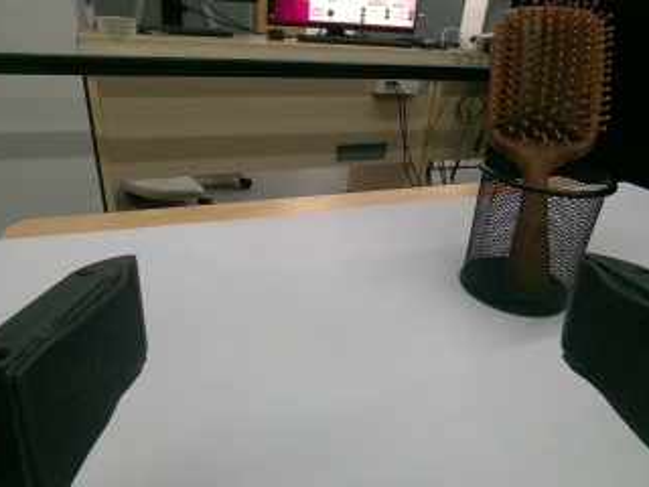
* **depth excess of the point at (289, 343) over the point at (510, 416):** 40mm
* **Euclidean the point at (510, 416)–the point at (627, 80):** 1134mm
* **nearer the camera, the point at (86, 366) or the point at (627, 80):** the point at (86, 366)
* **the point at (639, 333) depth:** 76mm
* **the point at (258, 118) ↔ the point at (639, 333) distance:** 1472mm
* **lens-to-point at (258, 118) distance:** 1456mm
